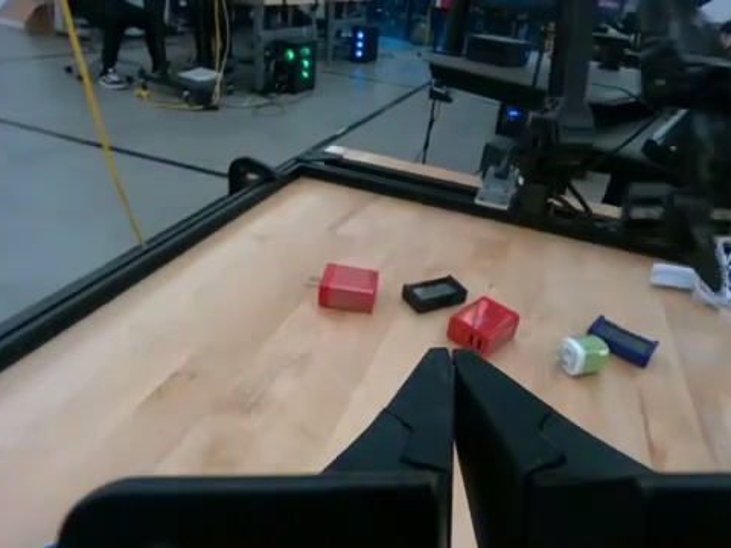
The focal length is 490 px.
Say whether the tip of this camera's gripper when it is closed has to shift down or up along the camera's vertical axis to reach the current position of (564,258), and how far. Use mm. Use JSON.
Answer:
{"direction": "up", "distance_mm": 42}

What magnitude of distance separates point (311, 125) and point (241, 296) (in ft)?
12.321

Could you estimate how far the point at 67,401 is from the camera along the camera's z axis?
37.5 centimetres

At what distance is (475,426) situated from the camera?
7.9 centimetres

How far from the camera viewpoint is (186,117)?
153.91 inches

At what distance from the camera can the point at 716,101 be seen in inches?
16.76

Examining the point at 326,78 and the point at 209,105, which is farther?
the point at 326,78

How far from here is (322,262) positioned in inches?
22.77

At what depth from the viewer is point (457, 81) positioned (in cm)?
114.7

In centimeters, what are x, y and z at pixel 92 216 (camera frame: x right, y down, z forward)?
(-128.7, -27.0, 242.1)

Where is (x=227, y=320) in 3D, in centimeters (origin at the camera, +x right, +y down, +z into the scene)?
(-12.8, 4.3, 47.1)

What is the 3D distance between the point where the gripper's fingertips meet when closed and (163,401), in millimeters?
330

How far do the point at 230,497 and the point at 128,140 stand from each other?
3.762 meters

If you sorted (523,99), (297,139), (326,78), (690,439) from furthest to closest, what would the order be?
(326,78) > (297,139) > (523,99) > (690,439)

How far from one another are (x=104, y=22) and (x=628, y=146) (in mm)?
4593

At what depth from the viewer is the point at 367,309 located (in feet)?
1.627

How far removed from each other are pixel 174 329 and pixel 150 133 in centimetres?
347.9

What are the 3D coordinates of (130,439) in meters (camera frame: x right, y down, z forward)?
(-0.162, 0.114, 0.350)

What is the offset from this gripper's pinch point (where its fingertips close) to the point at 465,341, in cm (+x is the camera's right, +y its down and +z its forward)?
(7.6, 4.4, 35.2)

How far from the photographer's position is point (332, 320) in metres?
0.484

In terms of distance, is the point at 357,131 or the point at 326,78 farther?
the point at 326,78

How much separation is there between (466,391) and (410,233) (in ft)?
1.921

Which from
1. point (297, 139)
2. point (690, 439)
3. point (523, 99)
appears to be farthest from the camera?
point (297, 139)

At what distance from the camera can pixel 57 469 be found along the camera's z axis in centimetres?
32.7

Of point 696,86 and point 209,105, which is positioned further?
point 209,105

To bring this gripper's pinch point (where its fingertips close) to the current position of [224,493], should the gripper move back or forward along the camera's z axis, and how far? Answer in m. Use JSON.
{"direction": "back", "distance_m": 0.072}

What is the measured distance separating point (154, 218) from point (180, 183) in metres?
0.457
